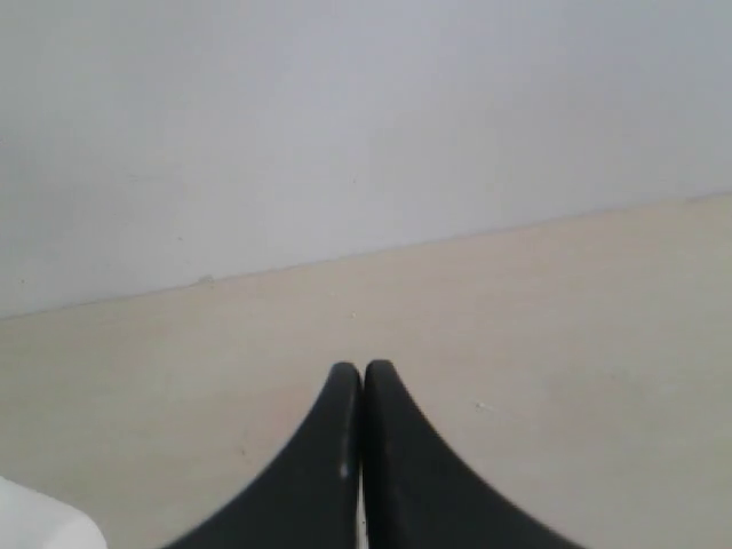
The distance between the camera and point (x=118, y=499) comes out to 430 millimeters.
In this image, the depth of point (x=427, y=130) is roughly 649 millimeters.
The z-distance from the camera to point (x=661, y=295) is 545 millimeters.
The direct distance between point (x=118, y=499) and point (x=427, y=130) works out to 469 millimeters.
The estimated distance from point (x=700, y=487) to point (x=548, y=129) is 418 millimeters.
The depth of point (x=430, y=313) is 588 millimeters.
